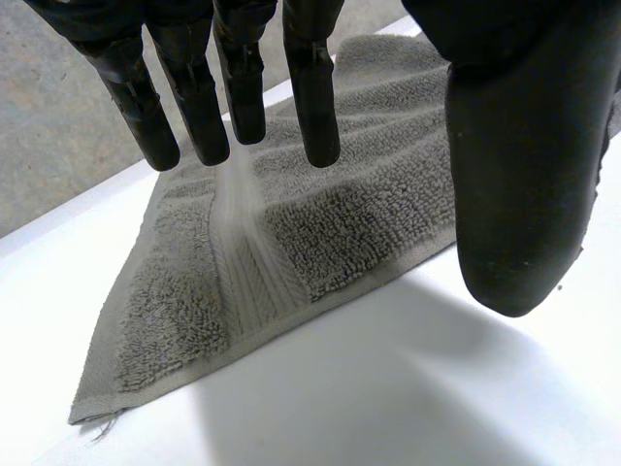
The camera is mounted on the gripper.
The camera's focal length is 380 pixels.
(1) From the camera's point of view, is the spot at pixel (x=39, y=66) more than 100 centimetres away? Write 1 for yes and 0 for no.
Solution: 0
(2) How far from the camera would you say the spot at pixel (x=58, y=234) is, in cm?
Solution: The depth is 48 centimetres.
(3) Say the depth of the spot at pixel (x=173, y=127). I need it in cm.
Solution: Looks like 63 centimetres.
(4) How far is the spot at pixel (x=96, y=189) to the spot at pixel (x=58, y=234), in cm?
Solution: It's about 12 centimetres.
(5) Depth to the spot at pixel (x=0, y=129), please. I need it in cm.
Solution: Looks like 53 centimetres.
(6) Distance between the spot at pixel (x=0, y=129) and the spot at pixel (x=78, y=148) please
I need it in cm.
Solution: 9 centimetres or so.
(7) distance camera the spot at pixel (x=78, y=148)
I need it in cm.
Solution: Looks like 58 centimetres.
